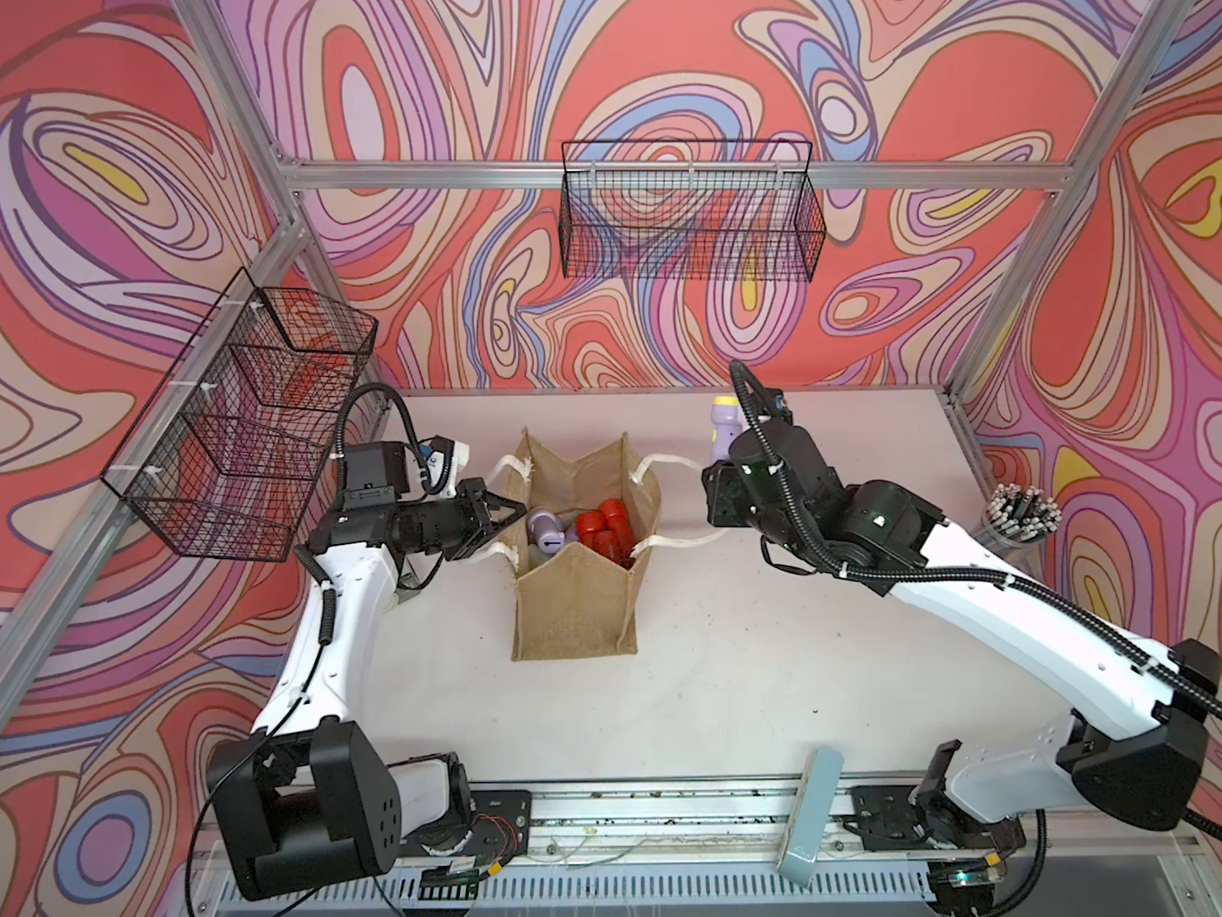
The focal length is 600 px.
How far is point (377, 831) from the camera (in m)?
0.42
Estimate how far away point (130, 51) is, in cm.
67.8
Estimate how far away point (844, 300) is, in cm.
110.9
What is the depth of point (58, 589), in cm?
54.7
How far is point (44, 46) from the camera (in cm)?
56.1
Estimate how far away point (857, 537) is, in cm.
47.1
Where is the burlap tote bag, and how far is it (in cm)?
(584, 603), 81.3 cm
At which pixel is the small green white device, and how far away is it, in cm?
(398, 596), 91.5 cm
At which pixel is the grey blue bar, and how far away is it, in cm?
(824, 762), 77.3 cm
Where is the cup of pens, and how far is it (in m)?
(1020, 512), 0.864 m
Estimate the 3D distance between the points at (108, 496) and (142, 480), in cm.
3.1
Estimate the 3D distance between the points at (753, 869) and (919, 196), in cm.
98.5
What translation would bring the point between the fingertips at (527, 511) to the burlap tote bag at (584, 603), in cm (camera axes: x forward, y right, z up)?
2.4, 7.3, -12.7
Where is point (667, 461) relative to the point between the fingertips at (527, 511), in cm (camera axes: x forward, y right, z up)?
3.6, 18.5, 6.5
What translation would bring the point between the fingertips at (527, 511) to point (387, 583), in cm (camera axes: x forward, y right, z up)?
-23.4, -8.3, -4.2
